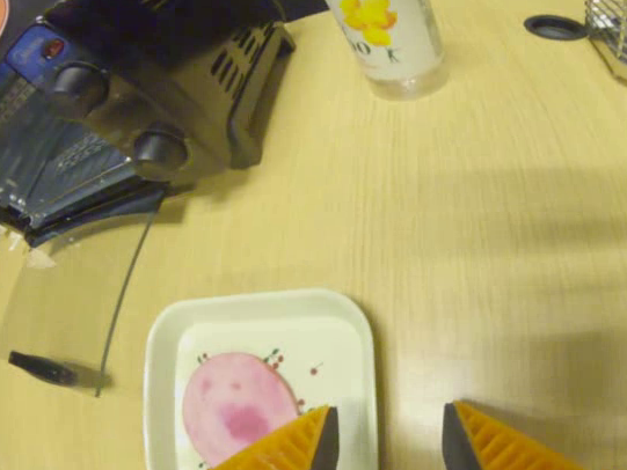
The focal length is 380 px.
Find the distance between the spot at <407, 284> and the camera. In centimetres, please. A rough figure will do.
18
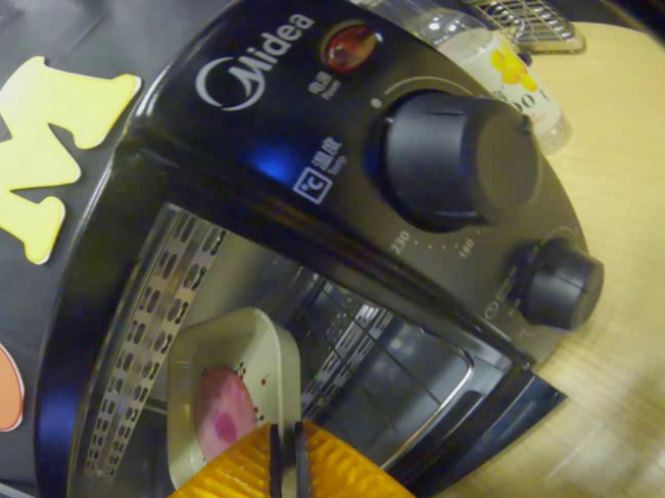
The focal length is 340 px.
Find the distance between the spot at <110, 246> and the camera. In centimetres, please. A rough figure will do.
6
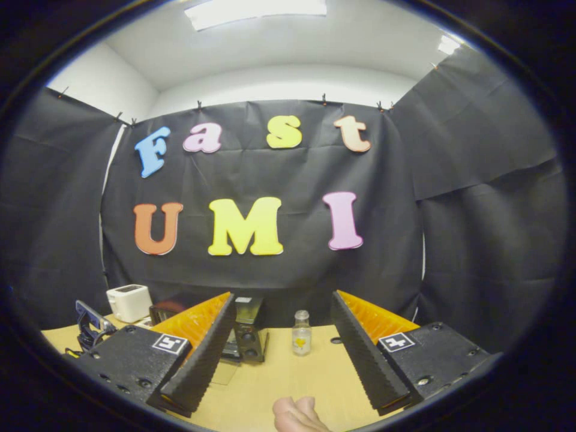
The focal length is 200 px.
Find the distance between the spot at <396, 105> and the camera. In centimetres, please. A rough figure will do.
92
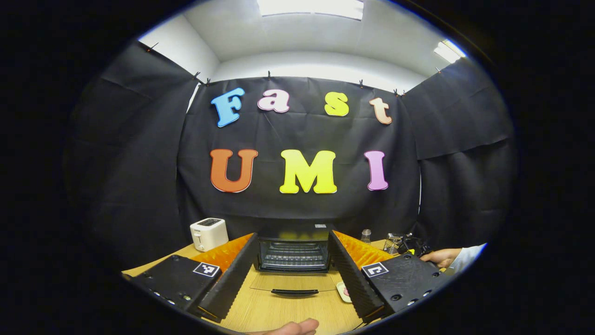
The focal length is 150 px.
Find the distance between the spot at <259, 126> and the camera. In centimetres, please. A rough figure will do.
91
